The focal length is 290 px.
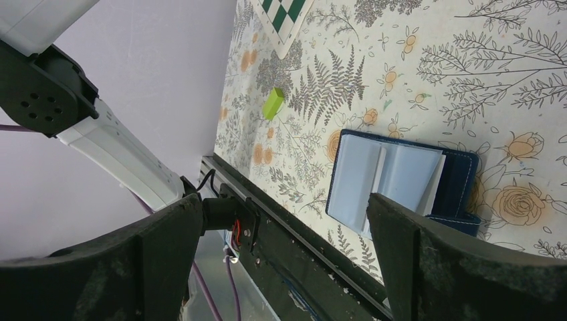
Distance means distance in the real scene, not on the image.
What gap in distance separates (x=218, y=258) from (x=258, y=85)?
1.307 ft

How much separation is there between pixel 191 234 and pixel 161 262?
0.031 meters

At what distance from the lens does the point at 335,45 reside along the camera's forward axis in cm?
36.2

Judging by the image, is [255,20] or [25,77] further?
[255,20]

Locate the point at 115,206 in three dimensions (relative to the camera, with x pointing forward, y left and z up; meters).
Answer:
(0.756, 0.450, -0.113)

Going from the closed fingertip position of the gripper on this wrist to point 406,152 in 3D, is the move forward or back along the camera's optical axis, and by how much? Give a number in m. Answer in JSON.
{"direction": "forward", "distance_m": 0.098}

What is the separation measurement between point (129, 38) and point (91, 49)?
0.279 ft

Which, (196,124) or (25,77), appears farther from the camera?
(196,124)

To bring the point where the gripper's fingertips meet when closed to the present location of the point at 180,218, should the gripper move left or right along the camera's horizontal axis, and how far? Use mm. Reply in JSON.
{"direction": "left", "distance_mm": 42}

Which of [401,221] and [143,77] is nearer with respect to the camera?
[401,221]

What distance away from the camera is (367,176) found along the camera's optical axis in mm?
285

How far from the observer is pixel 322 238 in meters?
0.359

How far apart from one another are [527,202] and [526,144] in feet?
0.125

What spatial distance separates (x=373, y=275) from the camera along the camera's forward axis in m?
0.287

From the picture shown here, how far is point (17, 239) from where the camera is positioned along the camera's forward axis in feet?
2.200

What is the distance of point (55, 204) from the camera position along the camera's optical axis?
688 millimetres

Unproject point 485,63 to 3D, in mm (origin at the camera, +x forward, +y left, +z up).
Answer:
(213, -148, 74)

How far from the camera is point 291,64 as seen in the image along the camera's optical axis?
1.470 feet

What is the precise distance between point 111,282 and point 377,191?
24.0 cm

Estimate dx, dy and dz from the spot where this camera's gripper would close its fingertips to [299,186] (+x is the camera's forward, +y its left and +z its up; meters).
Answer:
(0.257, -0.020, -0.013)

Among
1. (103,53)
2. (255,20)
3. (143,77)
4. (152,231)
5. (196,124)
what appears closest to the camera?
(152,231)

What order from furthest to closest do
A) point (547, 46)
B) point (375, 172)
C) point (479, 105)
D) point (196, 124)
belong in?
point (196, 124)
point (375, 172)
point (479, 105)
point (547, 46)

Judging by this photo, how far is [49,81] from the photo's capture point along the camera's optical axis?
0.962ft

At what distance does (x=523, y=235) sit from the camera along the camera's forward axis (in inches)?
7.33

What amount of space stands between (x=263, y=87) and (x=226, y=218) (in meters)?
0.254

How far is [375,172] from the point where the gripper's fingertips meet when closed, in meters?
0.154

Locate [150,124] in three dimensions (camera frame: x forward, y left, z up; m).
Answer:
(0.746, 0.351, 0.103)
